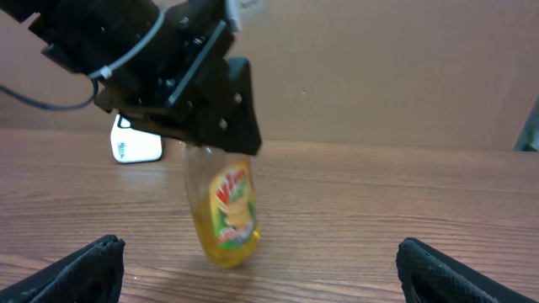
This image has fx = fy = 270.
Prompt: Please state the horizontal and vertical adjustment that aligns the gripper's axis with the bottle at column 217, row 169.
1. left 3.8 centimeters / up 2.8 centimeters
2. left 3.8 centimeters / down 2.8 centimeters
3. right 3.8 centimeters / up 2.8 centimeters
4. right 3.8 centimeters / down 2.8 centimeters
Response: 2

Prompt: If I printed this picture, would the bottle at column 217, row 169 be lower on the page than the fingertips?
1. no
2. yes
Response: 1

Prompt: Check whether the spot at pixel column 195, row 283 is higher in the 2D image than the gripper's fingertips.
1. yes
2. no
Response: 2

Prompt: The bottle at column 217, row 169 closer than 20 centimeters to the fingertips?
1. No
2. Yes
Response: 2

